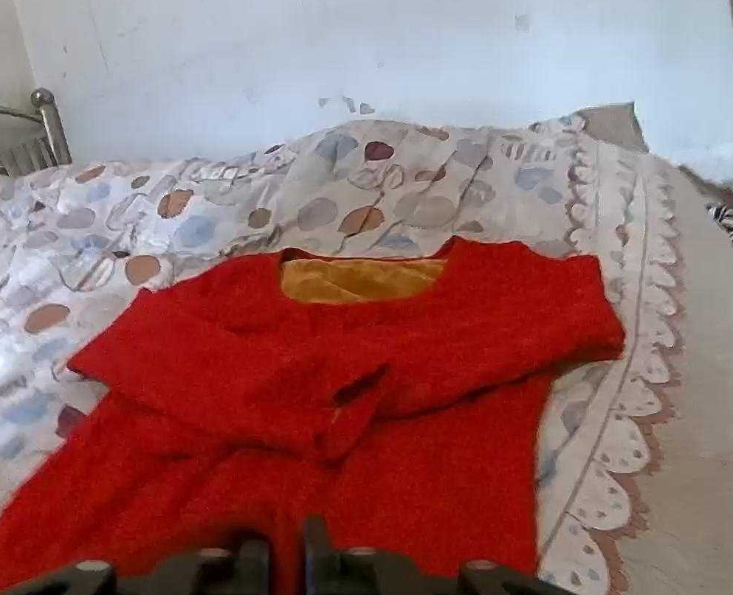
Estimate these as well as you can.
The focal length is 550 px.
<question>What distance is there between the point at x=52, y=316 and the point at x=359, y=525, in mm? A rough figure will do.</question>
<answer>563 mm</answer>
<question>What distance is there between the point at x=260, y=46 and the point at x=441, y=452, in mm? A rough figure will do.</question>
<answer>1564 mm</answer>
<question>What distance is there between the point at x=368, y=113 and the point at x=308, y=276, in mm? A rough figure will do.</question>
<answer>1128 mm</answer>
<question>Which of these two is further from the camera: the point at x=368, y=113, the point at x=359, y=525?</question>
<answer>The point at x=368, y=113</answer>
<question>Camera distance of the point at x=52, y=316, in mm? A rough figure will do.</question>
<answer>634 mm</answer>
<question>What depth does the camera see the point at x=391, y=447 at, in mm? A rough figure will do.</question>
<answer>311 mm</answer>
